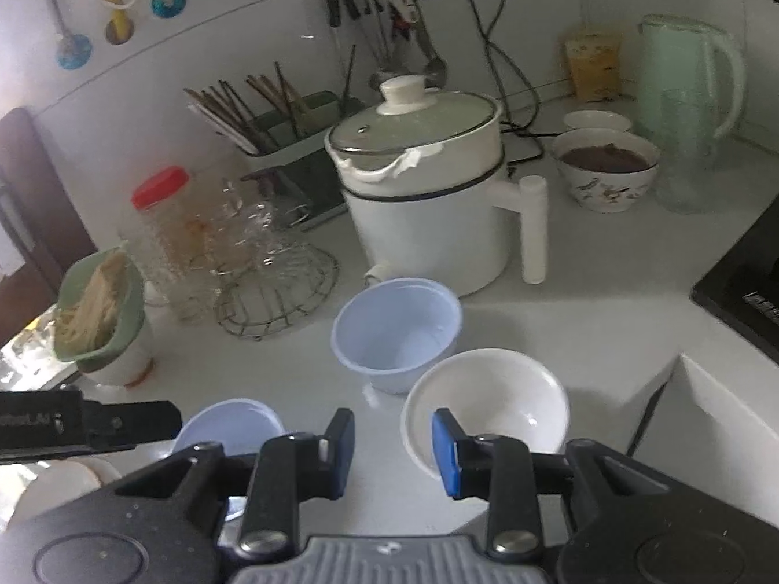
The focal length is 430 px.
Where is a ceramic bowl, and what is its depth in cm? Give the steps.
Location: (492, 404)
Endpoints: (400, 429), (564, 388)
Apparent size = √((564 − 400)² + (429 − 388)²) = 169 px
True size ≈ 12.3 cm
Depth = focal length × true size ÷ apparent size = 430 × 12.3 ÷ 169 = 31.3 cm
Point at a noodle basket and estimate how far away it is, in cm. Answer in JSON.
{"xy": [101, 311], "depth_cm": 39.6}
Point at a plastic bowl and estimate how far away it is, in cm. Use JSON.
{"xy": [396, 328], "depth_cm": 43.3}
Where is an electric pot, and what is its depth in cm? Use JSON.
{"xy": [431, 189], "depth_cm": 35.9}
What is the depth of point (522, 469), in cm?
7.9
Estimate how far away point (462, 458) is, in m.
0.093
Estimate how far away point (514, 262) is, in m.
0.475
